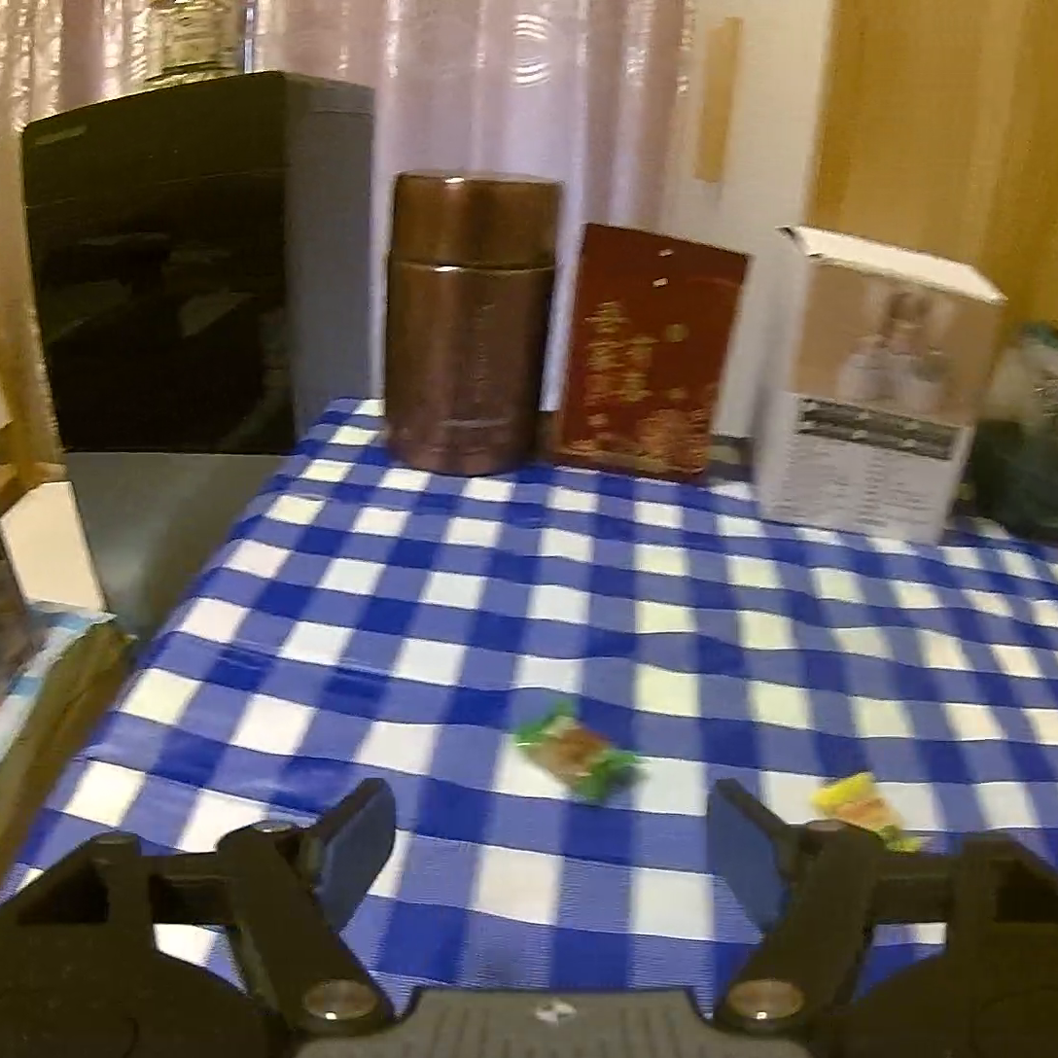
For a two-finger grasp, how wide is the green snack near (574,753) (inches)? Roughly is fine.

1 inch.

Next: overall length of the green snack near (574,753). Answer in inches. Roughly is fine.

2 inches.

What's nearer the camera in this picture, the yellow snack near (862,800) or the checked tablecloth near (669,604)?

The yellow snack.

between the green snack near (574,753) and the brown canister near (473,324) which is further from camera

The brown canister.

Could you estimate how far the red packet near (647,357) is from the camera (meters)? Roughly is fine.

0.44 meters.

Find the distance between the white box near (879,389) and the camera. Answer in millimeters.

403 millimeters.

